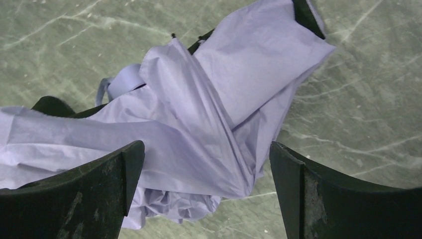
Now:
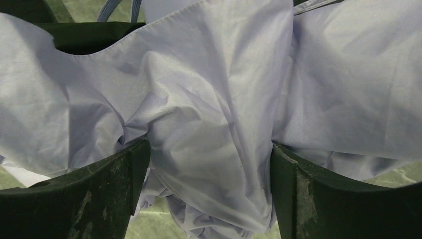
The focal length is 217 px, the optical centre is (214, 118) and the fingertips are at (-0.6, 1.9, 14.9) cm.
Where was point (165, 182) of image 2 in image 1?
[155, 180]
